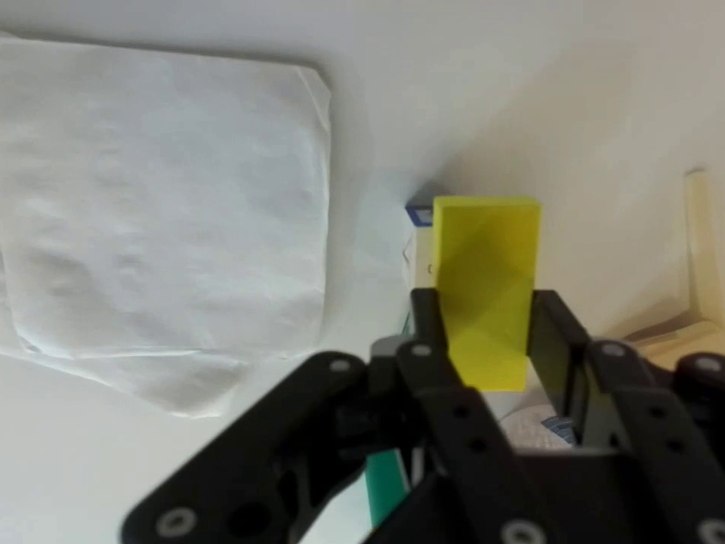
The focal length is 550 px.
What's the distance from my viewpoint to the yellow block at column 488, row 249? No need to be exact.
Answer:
0.16 metres
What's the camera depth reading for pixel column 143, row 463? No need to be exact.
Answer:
0.27 metres
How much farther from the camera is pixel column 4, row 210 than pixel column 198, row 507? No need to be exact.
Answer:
0.13 metres
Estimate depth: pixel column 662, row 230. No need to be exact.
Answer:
0.25 metres
